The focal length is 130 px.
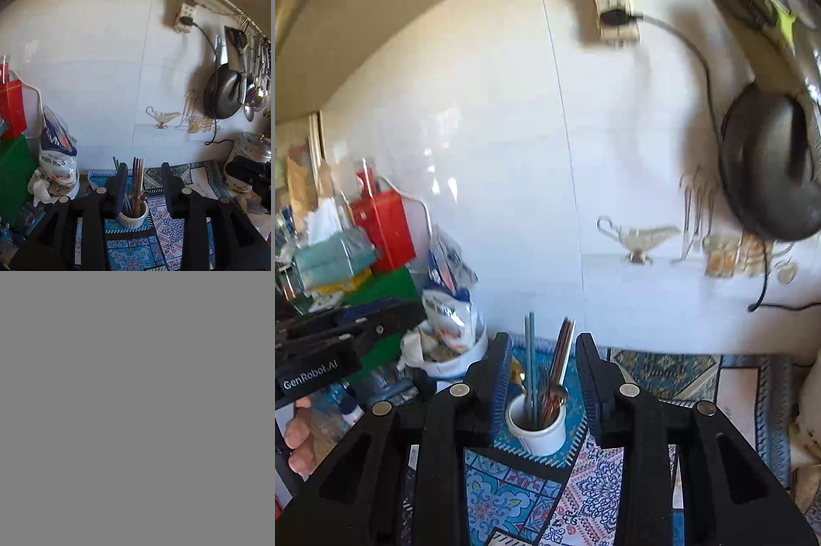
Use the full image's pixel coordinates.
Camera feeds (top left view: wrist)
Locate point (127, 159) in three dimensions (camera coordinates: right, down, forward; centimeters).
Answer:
(-3.3, 9.6, 51.0)

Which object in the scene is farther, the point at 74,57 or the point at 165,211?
the point at 165,211

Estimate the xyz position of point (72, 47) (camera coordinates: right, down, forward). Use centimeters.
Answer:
(-19.4, -26.0, 28.3)

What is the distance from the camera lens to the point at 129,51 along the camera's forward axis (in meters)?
0.32

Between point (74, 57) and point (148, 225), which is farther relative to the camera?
point (148, 225)

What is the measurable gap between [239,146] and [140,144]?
0.49 metres

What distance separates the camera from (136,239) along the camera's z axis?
0.31 metres

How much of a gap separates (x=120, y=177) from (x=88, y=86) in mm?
342

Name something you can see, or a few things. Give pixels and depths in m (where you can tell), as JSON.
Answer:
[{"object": "patterned cloth", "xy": [159, 225], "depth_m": 0.363}, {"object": "white cup", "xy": [133, 218]}, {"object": "tiled wall", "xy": [107, 88], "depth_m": 0.367}, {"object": "utensils", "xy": [135, 188], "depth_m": 0.371}]

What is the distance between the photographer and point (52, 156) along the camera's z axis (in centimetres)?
32.8

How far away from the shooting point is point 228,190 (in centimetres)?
49.2

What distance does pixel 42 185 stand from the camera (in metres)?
0.30

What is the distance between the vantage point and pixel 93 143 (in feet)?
1.49

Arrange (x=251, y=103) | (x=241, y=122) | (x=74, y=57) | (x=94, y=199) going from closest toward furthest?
1. (x=94, y=199)
2. (x=74, y=57)
3. (x=251, y=103)
4. (x=241, y=122)

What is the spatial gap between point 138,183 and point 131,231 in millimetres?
179

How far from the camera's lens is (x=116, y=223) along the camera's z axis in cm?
36.2

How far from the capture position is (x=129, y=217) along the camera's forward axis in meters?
0.35

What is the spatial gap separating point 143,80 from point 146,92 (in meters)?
0.04
